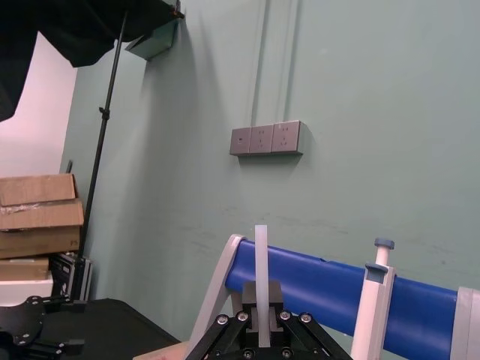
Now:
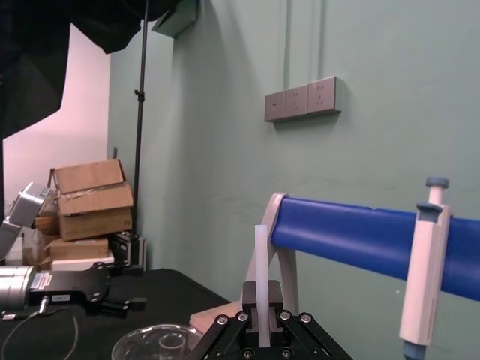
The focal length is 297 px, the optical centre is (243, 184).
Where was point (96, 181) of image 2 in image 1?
[44, 196]
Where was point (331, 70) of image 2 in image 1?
[297, 114]
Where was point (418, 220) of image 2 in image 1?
[366, 279]
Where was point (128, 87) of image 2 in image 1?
[92, 103]
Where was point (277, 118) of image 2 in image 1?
[241, 152]
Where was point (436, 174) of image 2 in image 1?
[384, 223]
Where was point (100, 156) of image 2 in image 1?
[53, 169]
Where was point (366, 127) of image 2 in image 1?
[324, 171]
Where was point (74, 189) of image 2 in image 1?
[17, 202]
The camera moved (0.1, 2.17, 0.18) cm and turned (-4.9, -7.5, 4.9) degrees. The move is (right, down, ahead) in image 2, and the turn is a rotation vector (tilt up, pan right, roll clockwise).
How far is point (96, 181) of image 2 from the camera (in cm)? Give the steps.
Same point in image 1: (44, 196)
Lens distortion: small
Corrected for the turn = (44, 196) rotated by (4.9, 7.5, -4.9) degrees = (97, 185)
Disparity in y = 185 − 181 = 4 px, too small to triangulate
Depth by eye ≈ 178.4 cm
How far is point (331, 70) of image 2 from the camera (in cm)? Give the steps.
Same point in image 1: (297, 114)
Lens distortion: small
Corrected for the turn = (297, 114) rotated by (4.9, 7.5, -4.9) degrees = (333, 77)
Disparity in y = 77 − 70 = 7 px, too small to triangulate
Depth by eye ≈ 80.6 cm
